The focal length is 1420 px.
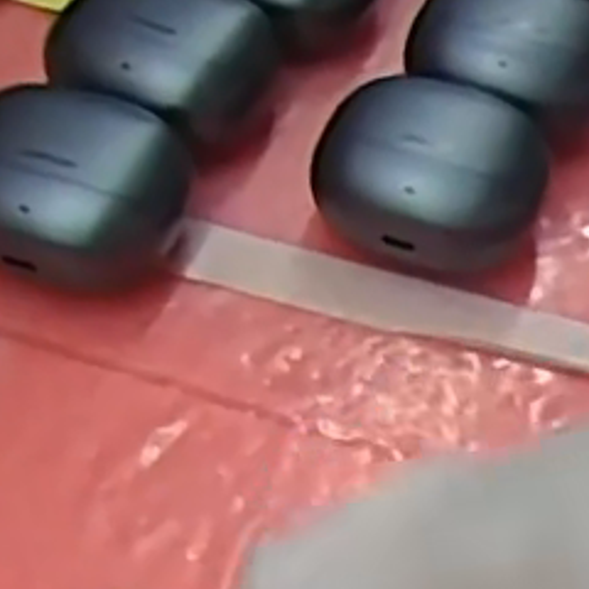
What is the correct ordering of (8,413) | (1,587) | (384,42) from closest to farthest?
(1,587)
(8,413)
(384,42)

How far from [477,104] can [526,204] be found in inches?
1.15

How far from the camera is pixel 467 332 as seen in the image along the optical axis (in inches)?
13.58

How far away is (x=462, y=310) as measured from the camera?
350 mm

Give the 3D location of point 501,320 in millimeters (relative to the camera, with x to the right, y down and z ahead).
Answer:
(51, 6, 348)

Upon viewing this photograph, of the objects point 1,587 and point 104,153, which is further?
point 104,153

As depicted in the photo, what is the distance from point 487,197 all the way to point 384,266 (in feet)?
0.110

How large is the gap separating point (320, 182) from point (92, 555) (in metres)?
0.111

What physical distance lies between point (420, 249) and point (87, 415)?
3.46 inches

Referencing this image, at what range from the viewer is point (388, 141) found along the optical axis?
345 mm

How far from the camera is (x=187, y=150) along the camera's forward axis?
0.362 m

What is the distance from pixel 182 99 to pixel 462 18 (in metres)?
0.078

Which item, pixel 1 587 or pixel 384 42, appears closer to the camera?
pixel 1 587

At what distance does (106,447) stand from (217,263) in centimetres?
6.0

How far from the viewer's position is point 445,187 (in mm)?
340

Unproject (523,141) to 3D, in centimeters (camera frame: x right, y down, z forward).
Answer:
(5.7, -3.8, 35.5)

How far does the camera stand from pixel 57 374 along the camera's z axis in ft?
1.101

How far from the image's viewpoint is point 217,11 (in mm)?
379

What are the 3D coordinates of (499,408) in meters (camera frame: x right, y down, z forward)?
(0.047, 0.026, 0.326)

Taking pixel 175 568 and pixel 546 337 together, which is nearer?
pixel 175 568

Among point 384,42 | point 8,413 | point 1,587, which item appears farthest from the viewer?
point 384,42

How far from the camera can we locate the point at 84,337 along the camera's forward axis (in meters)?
0.340

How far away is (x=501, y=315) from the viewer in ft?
1.144
